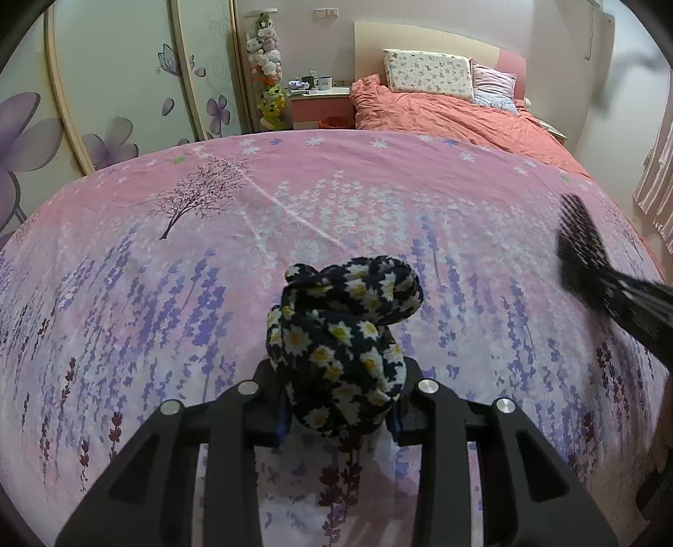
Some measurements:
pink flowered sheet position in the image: (209, 263)
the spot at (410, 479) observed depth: 3.4 inches.
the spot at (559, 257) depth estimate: 6.5 inches.
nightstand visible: Yes.
